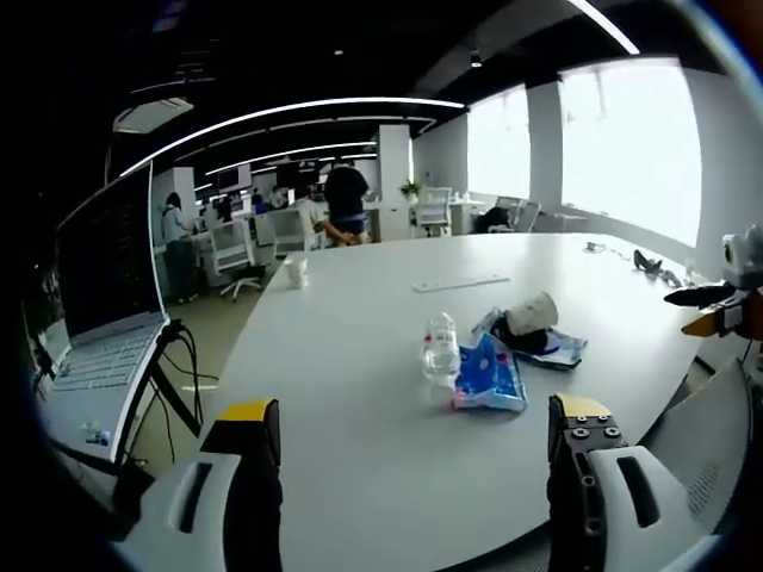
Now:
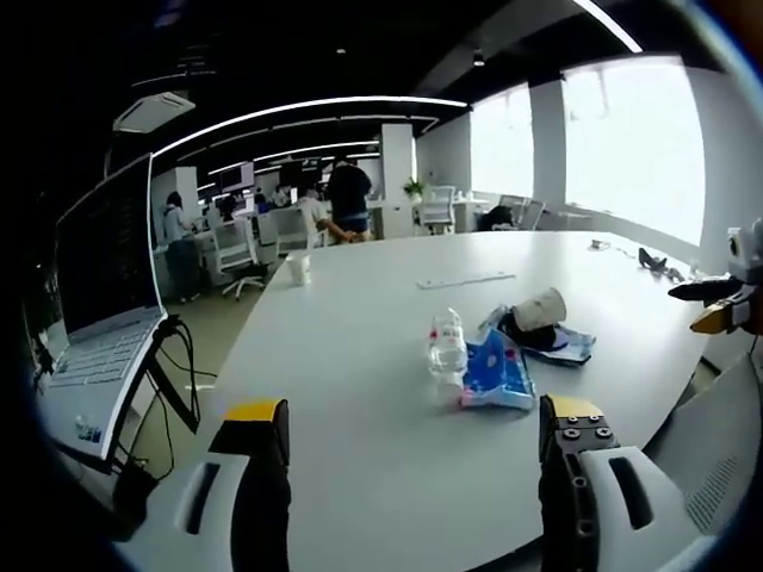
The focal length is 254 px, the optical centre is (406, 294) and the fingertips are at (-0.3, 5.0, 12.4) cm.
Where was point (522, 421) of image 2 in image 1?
[513, 422]
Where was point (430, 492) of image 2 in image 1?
[423, 489]
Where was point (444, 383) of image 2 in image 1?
[437, 385]
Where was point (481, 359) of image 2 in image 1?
[473, 362]
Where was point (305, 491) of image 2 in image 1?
[300, 489]
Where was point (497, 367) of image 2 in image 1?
[489, 370]
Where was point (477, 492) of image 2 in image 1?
[468, 489]
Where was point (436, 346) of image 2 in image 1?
[431, 349]
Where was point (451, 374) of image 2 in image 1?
[444, 376]
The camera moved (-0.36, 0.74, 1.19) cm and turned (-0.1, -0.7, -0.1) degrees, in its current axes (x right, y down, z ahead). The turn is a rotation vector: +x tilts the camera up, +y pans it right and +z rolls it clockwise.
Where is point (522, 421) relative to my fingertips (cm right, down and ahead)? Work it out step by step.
Same point in image 1: (513, 422)
Lens distortion: too large to triangulate
Depth ~ 26.3 cm
Right of the camera ~ 14.5 cm
Down from the camera ~ 15.9 cm
From the fingertips = (right, down, depth) - fingertips = (14.5, 15.9, 26.3) - (-0.3, 5.0, 12.4) = (14.8, 10.9, 13.9) cm
Would closing now pinch that exact spot? no
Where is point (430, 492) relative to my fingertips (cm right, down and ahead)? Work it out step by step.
Same point in image 1: (423, 489)
Lens distortion: too large to triangulate
Depth ~ 19.3 cm
Right of the camera ~ 2.5 cm
Down from the camera ~ 19.7 cm
From the fingertips = (right, down, depth) - fingertips = (2.5, 19.7, 19.3) - (-0.3, 5.0, 12.4) = (2.8, 14.7, 6.9) cm
Would closing now pinch that exact spot? no
